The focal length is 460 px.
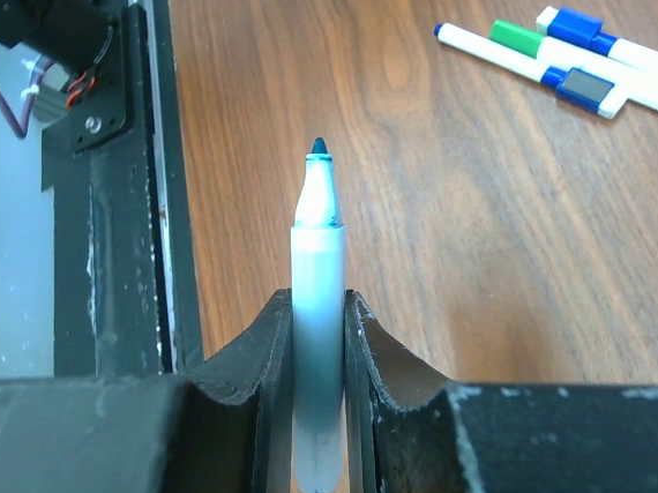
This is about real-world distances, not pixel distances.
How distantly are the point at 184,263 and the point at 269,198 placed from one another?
0.084 m

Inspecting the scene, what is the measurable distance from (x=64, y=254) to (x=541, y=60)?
38.2 cm

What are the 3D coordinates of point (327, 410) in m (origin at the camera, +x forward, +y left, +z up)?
(0.124, 0.001, -0.045)

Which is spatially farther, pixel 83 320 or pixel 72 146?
pixel 72 146

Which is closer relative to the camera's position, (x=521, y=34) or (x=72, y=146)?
(x=521, y=34)

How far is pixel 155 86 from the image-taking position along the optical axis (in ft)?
1.278

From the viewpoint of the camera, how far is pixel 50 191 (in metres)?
0.410

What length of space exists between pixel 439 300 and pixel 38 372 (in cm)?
33.2

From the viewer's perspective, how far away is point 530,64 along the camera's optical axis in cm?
23.9

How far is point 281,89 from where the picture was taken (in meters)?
0.321

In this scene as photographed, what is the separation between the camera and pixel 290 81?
0.319 m

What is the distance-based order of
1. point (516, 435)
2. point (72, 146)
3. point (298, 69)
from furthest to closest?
1. point (72, 146)
2. point (298, 69)
3. point (516, 435)

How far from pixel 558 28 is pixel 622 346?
16.0 centimetres

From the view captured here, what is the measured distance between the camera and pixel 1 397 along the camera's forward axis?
0.033m

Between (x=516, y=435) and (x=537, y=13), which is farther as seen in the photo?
(x=537, y=13)

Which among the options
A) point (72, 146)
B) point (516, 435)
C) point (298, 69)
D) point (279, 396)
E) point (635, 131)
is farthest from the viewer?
point (72, 146)

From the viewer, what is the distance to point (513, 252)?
23.3 centimetres

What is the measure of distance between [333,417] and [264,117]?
247mm

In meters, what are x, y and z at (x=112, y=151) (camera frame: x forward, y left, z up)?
(0.383, 0.185, 0.081)

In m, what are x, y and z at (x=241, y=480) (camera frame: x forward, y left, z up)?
(0.056, 0.011, -0.029)

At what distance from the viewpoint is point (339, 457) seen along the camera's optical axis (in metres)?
0.130

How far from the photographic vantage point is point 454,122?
260mm

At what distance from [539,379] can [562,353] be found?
0.053 ft
